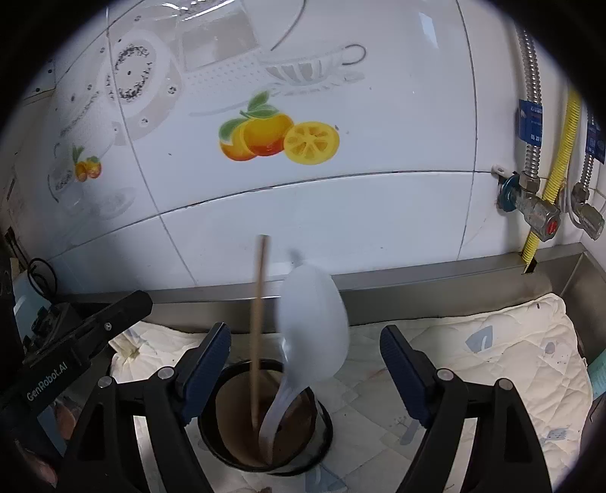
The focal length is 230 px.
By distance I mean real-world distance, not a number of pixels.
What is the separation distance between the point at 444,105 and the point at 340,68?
92 mm

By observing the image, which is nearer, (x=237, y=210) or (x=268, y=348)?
(x=237, y=210)

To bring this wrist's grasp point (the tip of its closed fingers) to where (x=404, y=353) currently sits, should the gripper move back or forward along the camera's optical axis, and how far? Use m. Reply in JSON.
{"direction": "back", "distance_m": 0.043}

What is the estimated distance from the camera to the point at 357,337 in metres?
0.27

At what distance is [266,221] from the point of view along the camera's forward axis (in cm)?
22.0

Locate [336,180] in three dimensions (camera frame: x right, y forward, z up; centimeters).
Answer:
(2.8, 19.1, 7.0)

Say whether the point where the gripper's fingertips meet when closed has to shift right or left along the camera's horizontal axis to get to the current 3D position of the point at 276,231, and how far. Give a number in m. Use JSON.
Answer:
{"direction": "left", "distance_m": 0.029}

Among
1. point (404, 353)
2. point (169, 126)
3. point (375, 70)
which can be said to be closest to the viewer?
point (404, 353)

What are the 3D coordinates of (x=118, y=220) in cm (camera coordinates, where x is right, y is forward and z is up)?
(-23.5, 22.3, 5.3)

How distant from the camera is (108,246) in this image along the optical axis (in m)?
0.25

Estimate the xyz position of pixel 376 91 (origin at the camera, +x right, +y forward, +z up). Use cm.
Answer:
(5.6, 13.8, 13.2)

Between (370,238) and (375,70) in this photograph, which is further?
(370,238)

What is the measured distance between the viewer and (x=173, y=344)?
31.2 centimetres

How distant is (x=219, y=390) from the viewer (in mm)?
180

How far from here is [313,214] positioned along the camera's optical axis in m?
0.21

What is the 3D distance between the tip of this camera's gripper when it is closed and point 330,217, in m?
0.12

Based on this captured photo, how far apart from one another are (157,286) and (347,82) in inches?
13.33

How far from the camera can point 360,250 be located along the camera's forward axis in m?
0.23

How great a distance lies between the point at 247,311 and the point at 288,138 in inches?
7.49

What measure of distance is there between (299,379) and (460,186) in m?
0.22

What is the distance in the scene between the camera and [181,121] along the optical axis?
156 mm

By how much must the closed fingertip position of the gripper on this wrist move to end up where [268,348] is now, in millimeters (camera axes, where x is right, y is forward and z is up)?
(-47, 153, -74)

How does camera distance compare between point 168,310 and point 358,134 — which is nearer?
point 358,134

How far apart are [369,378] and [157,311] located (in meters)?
0.30

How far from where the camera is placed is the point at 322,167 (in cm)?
18.4

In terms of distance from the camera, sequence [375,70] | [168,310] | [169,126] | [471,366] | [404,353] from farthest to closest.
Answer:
[168,310] > [471,366] > [169,126] > [375,70] > [404,353]

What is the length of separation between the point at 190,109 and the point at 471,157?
0.26 m
